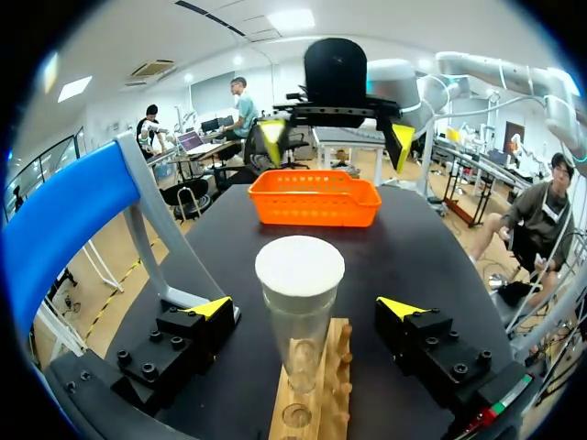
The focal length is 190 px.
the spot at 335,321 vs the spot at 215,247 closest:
The spot at 335,321.
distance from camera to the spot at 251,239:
41.3 cm.
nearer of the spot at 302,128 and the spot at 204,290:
The spot at 204,290.
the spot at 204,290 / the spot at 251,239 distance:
20.6 cm.
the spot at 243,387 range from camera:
16.9 cm.
